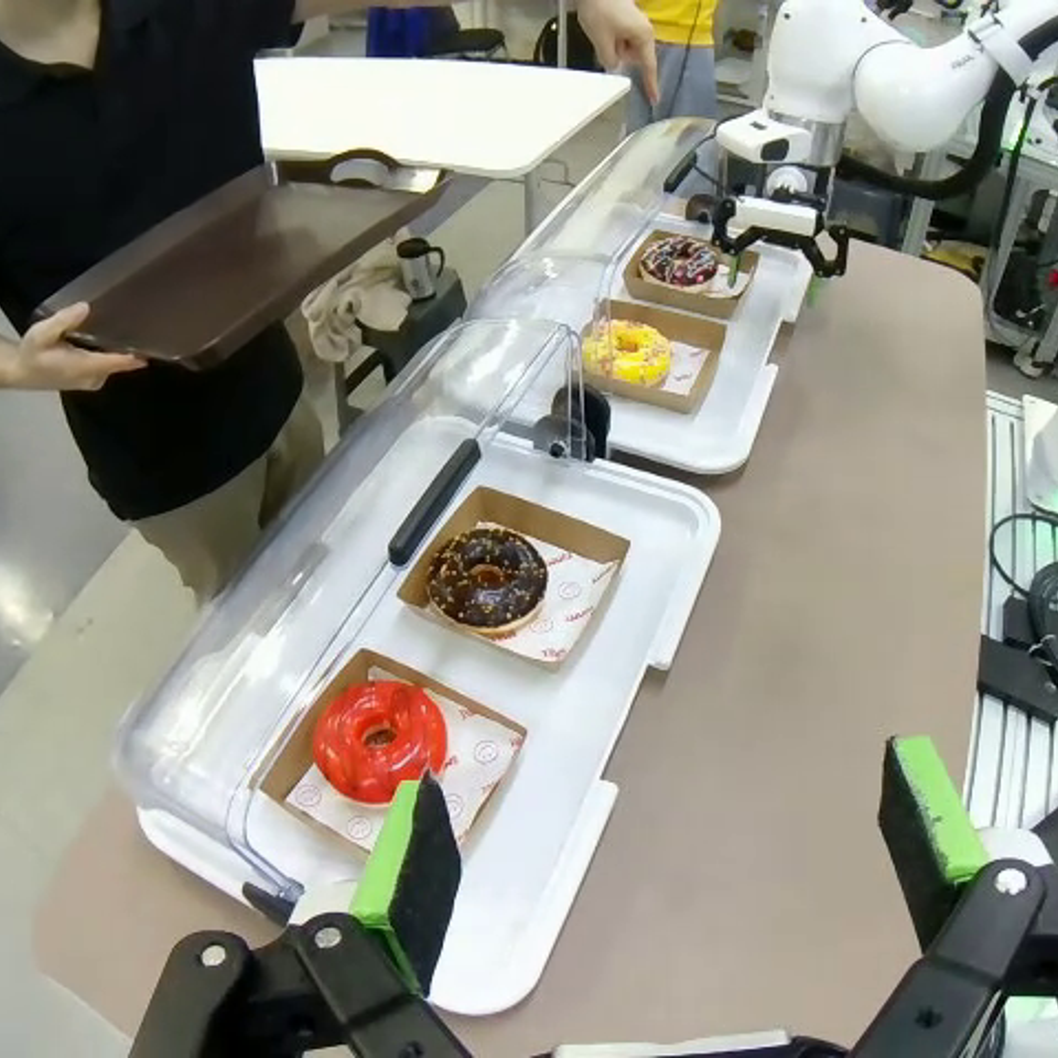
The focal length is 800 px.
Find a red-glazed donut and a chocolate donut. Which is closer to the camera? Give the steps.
Red-glazed donut: at (382, 732), depth ≈ 52.2 cm
Chocolate donut: at (490, 571), depth ≈ 61.4 cm
Compare the depths: 52.2 < 61.4
Closer: red-glazed donut
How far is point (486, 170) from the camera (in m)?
1.228
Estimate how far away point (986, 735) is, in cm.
73.0
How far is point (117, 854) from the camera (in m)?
0.472
